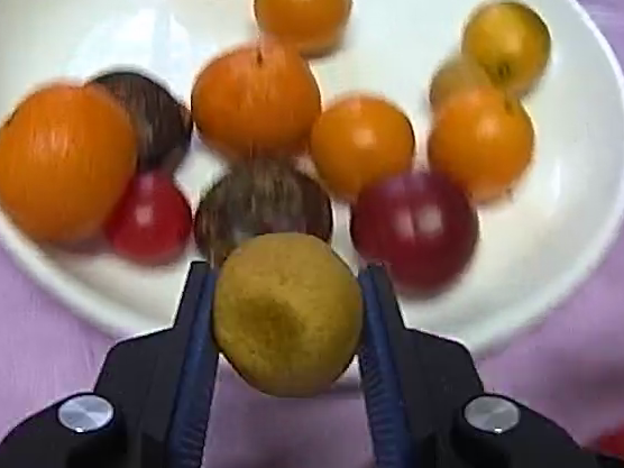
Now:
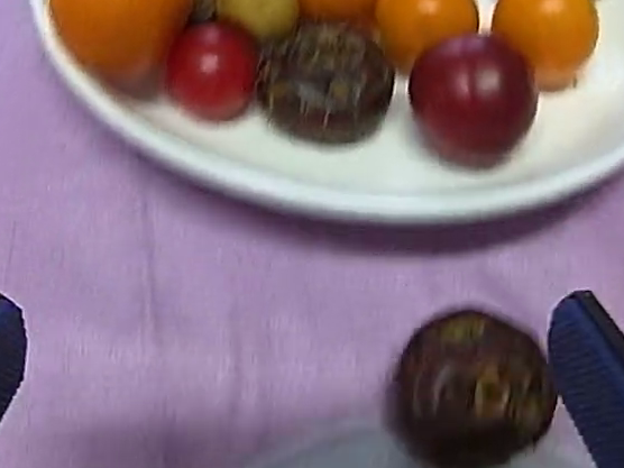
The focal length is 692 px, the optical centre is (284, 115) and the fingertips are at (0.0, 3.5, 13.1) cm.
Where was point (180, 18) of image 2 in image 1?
[120, 181]
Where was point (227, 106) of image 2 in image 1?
[165, 251]
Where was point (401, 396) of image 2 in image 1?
out of view
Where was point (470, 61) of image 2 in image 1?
[412, 202]
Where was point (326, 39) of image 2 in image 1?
[262, 187]
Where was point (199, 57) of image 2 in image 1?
[135, 209]
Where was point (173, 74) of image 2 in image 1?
[111, 229]
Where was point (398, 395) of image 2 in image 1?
out of view
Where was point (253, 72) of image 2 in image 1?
[189, 219]
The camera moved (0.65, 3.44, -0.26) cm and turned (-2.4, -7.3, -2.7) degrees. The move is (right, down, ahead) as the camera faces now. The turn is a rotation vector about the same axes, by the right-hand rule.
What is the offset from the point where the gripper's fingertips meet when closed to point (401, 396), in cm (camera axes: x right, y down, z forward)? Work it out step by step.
In image 1: out of view, so can't triangulate
Depth ≈ 15.3 cm
Right of the camera ≈ 2.8 cm
Down from the camera ≈ 6.7 cm
Offset = (right, down, depth) - fingertips = (2.8, 6.7, 15.3) - (0.0, 3.5, 13.1) = (2.8, 3.2, 2.2) cm
Is that point where the fingertips would close? no
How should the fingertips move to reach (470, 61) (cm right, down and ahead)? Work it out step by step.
In image 1: (412, 202)
Lens distortion: small
Without the rotation = (412, 202) rotated by (2.4, 7.3, 2.7) degrees = (501, 183)
Disparity in y = 183 - 61 = 122 px
Pixels from centre = 183 - 115 = 68 px
Depth = (focal length × move down - pixels from centre × move ahead) / disparity = (692 × 3.44 - 68 × (-0.26)) / 122 = (2380.48 - (-17.68)) / 122 = 2398.16 / 122 = 19.7 cm
Right of the camera = (x - centre x) × depth / focal length = (470 - 284) × 19.7 / 692 = 5.3 cm
Down from the camera = (y - centre y) × depth / focal length = (61 - 115) × 19.7 / 692 = -1.5 cm
Offset = (right, down, depth) - fingertips = (5.3, -1.5, 19.7) - (0.0, 3.5, 13.1) = (5.3, -5.0, 6.6) cm
Is that point where the fingertips would close? no
